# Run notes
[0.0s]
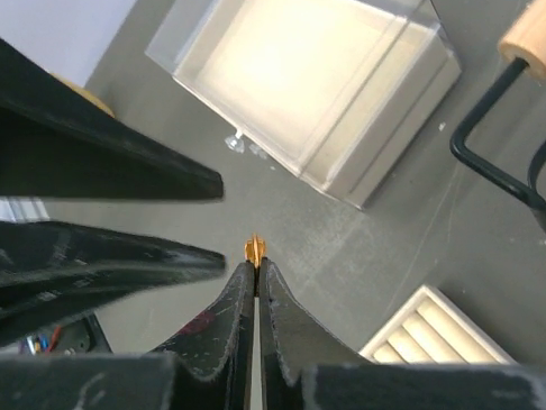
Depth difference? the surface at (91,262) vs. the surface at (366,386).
It's 74mm deeper.

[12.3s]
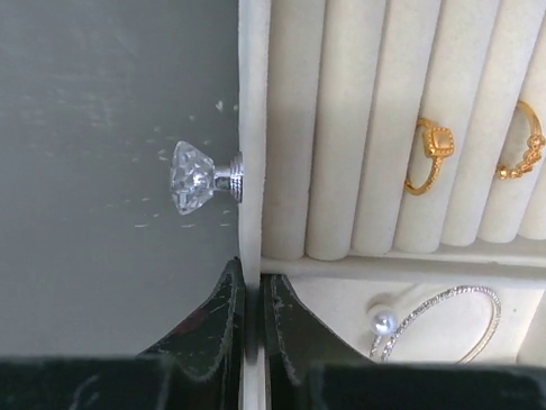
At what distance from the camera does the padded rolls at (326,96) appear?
Roughly 147mm from the viewpoint.

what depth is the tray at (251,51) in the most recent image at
Somewhere near 114mm.

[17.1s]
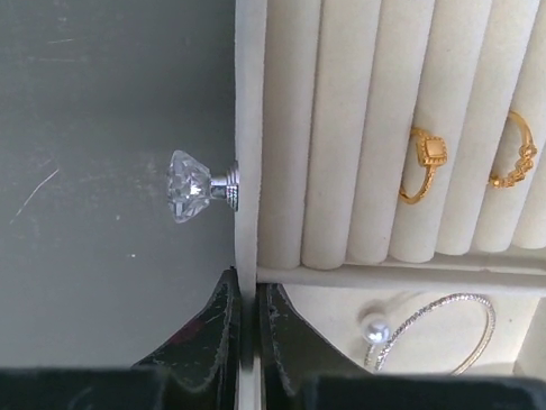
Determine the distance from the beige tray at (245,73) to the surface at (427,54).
My estimate is 71mm.

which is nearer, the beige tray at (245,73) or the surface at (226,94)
The beige tray at (245,73) is closer to the camera.

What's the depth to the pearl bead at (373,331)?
I'd estimate 201mm.

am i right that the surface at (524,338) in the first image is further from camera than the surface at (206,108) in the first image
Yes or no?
No

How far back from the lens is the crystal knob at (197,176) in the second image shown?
It's roughly 162mm from the lens.

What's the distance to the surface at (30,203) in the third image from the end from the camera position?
Estimated at 702mm.

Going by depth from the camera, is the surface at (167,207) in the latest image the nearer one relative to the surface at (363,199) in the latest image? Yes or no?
No

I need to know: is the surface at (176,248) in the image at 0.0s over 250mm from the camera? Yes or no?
No

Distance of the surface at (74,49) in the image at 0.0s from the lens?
702mm or so.

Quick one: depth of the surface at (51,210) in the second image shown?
It's roughly 168mm from the lens.

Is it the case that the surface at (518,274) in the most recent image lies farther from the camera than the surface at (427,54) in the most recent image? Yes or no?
Yes

